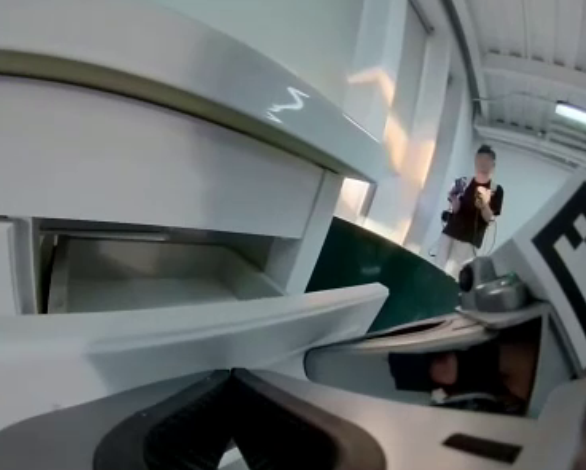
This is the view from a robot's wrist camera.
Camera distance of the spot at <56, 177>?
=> 10.3 cm
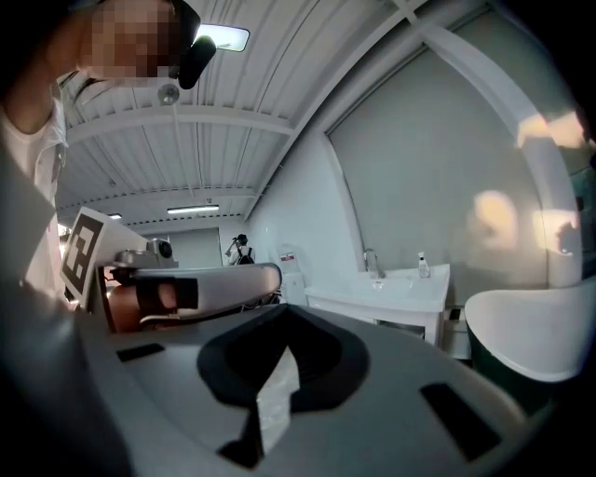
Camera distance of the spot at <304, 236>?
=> 199.3 cm
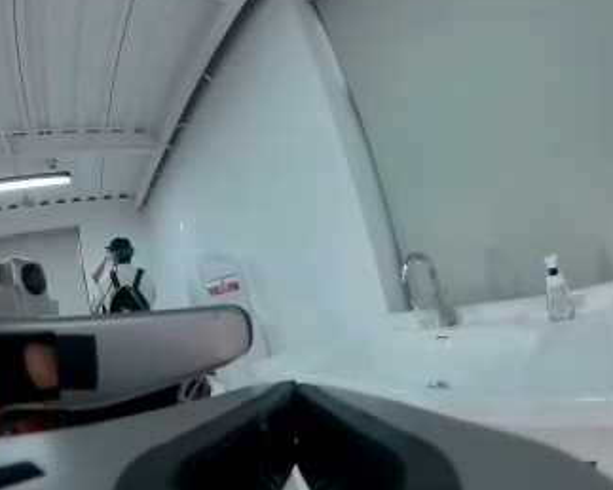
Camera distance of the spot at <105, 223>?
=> 360.8 cm
